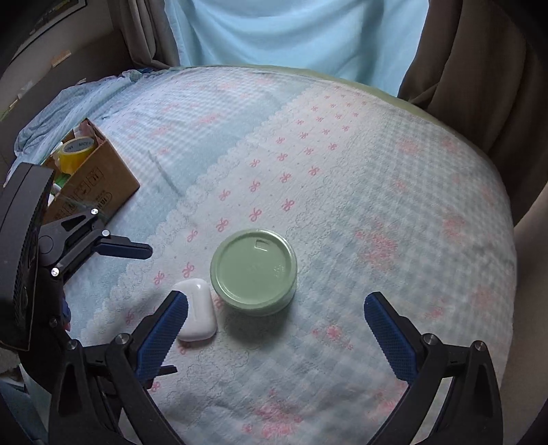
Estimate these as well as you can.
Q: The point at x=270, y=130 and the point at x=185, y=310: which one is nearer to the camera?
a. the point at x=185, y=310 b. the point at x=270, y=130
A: a.
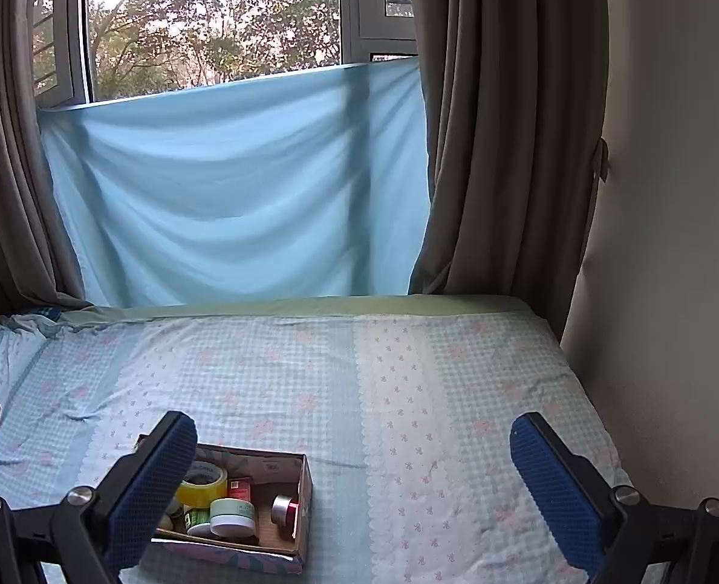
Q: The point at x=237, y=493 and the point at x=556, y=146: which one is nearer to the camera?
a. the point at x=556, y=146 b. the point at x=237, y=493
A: b.
